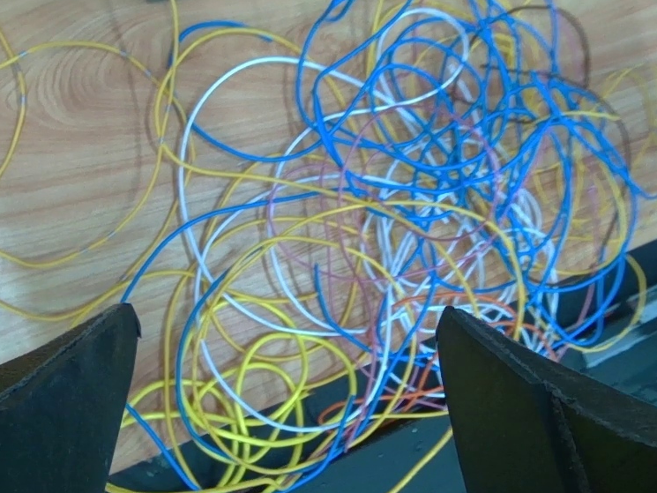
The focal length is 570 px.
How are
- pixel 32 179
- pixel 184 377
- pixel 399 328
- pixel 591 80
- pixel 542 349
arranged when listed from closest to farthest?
1. pixel 32 179
2. pixel 184 377
3. pixel 399 328
4. pixel 542 349
5. pixel 591 80

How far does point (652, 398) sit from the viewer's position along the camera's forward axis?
391 millimetres

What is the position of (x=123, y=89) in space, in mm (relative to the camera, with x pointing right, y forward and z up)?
(-92, 251, 70)

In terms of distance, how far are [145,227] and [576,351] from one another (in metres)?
0.271

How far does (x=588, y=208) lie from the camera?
0.371m

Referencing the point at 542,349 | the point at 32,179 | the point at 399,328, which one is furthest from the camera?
the point at 542,349

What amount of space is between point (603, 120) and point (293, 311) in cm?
24.4

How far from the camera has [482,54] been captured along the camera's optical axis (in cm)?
33.6

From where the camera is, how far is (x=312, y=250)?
28.9cm

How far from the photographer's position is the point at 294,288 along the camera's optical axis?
284 millimetres

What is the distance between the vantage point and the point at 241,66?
0.895 ft

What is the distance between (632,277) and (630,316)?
26mm

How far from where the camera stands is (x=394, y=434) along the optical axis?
1.009 feet

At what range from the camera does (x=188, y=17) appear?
26.4 centimetres

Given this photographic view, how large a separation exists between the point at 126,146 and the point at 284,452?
16.3cm

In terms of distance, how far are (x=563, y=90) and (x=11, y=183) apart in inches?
12.39

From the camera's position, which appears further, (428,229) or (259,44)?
(428,229)

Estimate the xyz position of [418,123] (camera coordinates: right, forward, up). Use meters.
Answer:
(0.048, 0.315, 0.066)

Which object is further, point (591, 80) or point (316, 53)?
point (591, 80)

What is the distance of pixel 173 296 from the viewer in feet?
0.847

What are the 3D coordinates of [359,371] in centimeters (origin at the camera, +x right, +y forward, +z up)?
(1.5, 29.9, -6.5)

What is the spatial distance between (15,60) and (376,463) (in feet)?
0.831

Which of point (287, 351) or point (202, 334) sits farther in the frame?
point (287, 351)
